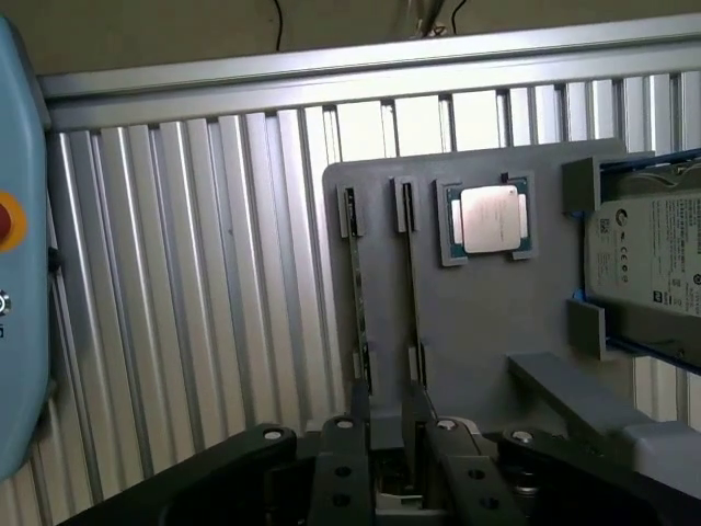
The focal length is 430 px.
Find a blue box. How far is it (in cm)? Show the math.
Position in the image: (22, 252)
Edge pixels: (26, 52), (26, 456)
Size in the image = 456 - 52 = 404 px
Physical size: about 25.8 cm
Depth = focal length * physical size / size in the image = 430 * 25.8 / 404 = 27.5 cm
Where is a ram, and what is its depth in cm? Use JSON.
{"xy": [413, 275], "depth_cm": 29.2}
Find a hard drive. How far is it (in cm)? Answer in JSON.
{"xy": [646, 264], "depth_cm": 23.3}
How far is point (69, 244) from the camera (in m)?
0.299
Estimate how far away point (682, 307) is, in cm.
21.1
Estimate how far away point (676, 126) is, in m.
0.302
